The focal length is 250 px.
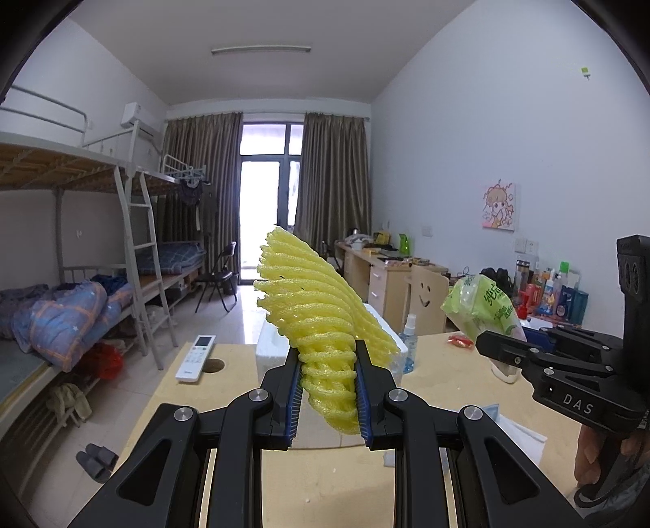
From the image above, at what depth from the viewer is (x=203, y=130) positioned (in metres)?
2.963

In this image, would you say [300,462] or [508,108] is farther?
[508,108]

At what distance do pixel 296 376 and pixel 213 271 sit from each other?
3162 millimetres

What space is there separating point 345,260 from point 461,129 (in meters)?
2.008

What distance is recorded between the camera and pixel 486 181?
1336 mm

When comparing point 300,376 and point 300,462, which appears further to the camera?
point 300,462

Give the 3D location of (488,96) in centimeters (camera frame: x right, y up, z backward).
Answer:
(112.3, 129.3, -108.8)

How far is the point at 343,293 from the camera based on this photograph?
0.407ft

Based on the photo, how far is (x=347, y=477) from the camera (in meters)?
0.247

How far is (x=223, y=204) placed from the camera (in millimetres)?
3312

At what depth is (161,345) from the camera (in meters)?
1.767

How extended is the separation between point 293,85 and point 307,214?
2043 mm

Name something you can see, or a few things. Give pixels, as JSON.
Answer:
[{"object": "yellow foam net", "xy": [321, 321]}]

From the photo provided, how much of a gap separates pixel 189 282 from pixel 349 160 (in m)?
2.888

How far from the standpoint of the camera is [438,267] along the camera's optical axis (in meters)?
1.875

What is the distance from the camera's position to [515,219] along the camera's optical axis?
1134 mm

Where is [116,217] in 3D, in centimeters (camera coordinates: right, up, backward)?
(-257.1, 80.0, -217.2)

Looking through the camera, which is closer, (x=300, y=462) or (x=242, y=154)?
(x=300, y=462)
